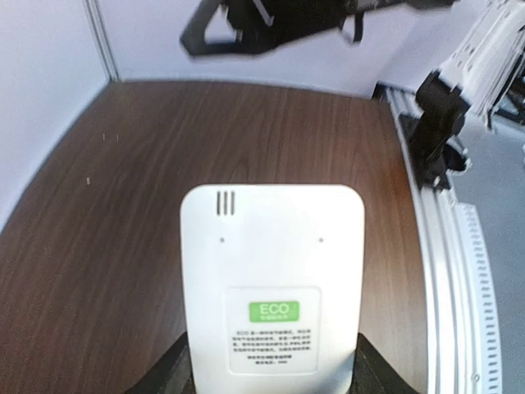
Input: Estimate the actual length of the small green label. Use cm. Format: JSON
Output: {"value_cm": 1.4}
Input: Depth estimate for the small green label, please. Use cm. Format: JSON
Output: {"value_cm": 7.6}
